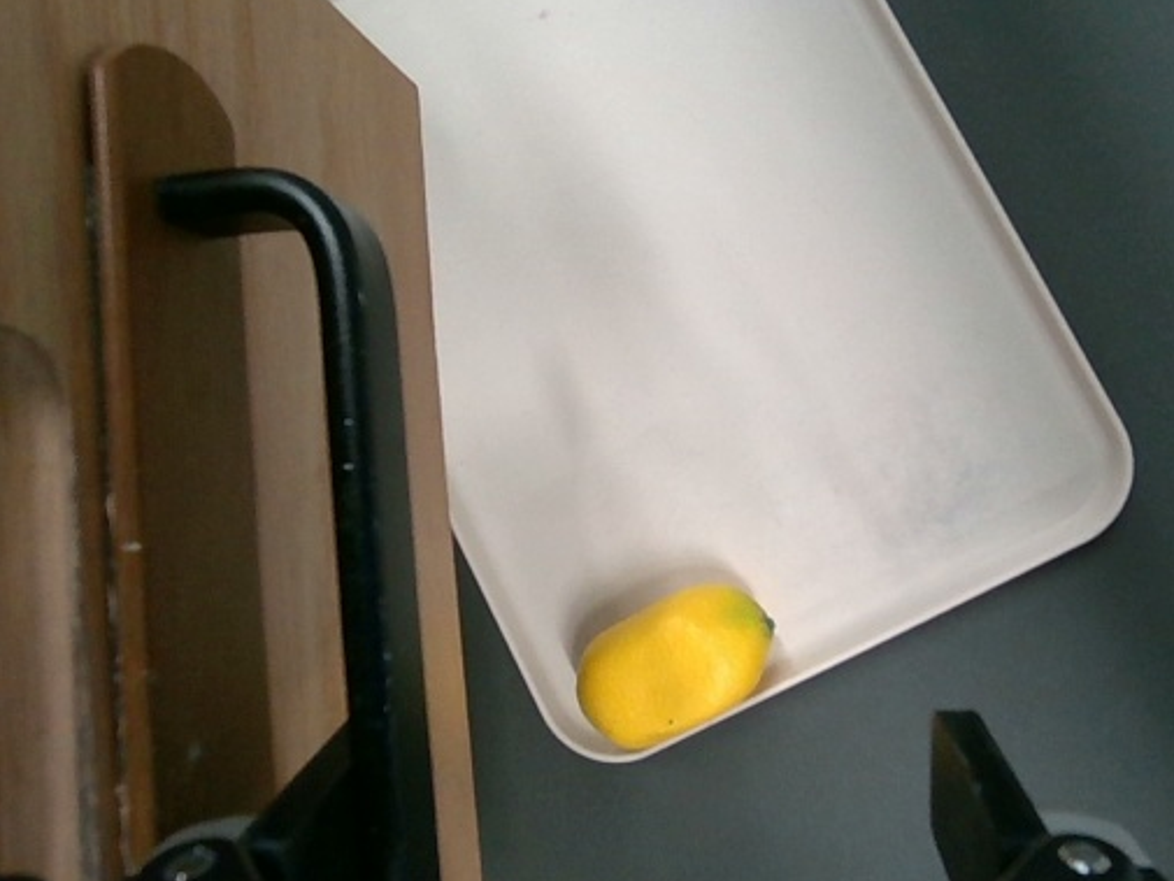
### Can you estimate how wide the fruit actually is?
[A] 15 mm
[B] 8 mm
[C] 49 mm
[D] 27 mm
[C]

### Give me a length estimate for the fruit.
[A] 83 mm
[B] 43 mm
[A]

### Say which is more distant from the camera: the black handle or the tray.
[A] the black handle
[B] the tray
[B]

